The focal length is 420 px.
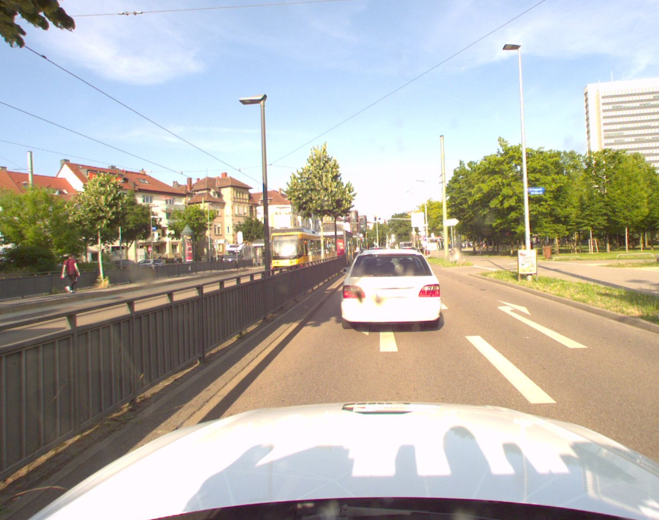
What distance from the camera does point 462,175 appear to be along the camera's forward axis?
4537cm

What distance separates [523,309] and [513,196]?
27.6 metres

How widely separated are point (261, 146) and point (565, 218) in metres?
31.3

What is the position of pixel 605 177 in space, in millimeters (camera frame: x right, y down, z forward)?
(24847, -7254, 34720)

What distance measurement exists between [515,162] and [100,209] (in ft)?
93.0

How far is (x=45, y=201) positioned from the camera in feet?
118

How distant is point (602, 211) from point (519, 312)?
34740mm

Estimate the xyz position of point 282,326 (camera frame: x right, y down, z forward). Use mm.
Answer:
(-795, 1158, 7616)

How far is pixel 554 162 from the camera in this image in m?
30.5

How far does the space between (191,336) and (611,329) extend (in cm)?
666

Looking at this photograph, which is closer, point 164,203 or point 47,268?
point 47,268

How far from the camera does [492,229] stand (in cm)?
3708

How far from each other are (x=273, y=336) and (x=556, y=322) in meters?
5.21

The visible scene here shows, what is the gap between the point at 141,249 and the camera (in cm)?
7192

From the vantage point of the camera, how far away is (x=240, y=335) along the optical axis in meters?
6.73

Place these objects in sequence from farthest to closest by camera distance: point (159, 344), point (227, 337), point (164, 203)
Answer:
point (164, 203), point (227, 337), point (159, 344)

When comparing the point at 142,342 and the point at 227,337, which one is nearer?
the point at 142,342

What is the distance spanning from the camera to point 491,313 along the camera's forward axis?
8.91 meters

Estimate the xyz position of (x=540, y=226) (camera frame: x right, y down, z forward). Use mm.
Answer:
(17191, -2679, 32038)

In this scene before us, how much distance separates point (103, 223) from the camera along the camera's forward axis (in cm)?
2102

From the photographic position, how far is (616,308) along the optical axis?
8.19m

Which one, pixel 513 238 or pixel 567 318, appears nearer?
pixel 567 318

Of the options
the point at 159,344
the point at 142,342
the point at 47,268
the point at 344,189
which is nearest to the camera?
the point at 142,342
